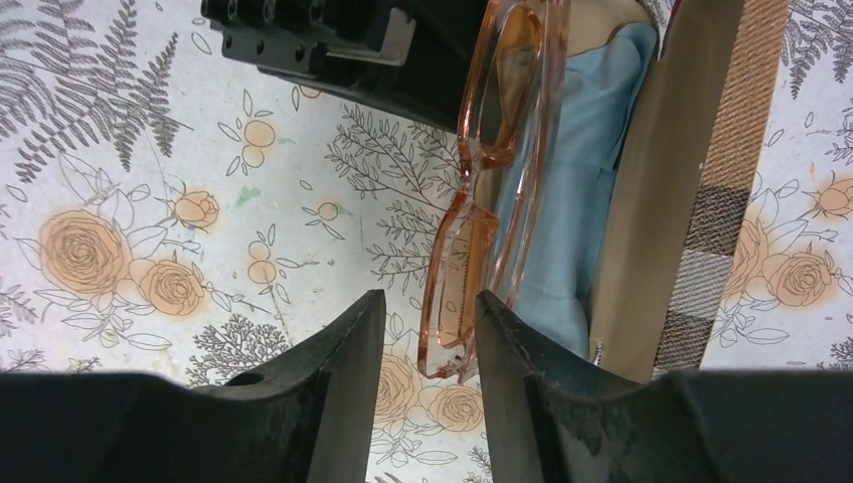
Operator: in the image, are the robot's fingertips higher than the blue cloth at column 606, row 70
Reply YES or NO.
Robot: NO
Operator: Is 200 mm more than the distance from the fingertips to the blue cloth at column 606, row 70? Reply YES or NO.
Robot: YES
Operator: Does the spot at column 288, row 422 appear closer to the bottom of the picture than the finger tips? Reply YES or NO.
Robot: YES
